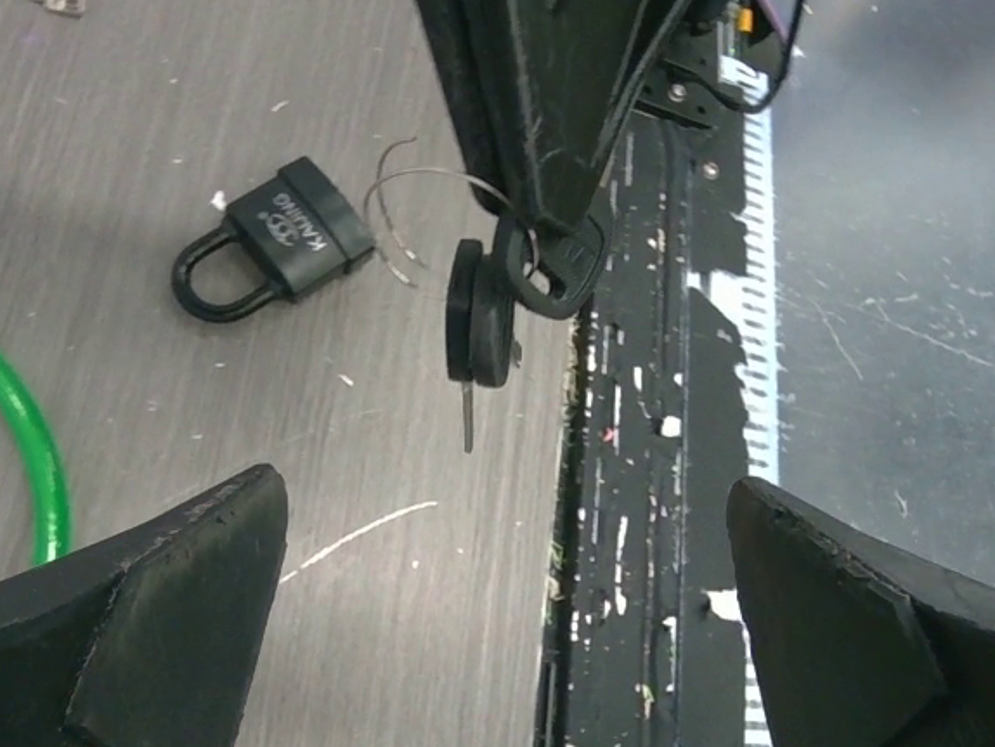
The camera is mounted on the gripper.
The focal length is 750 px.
Input: Imagine wiping the image blank with a sideways stroke beginning at the left border. Does the matt black padlock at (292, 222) vanish ahead of the centre point?
Options: no | yes
Output: yes
Input: Is the claim 'the matt black padlock is not on the right side of the photo' correct?
Options: no | yes
Output: yes
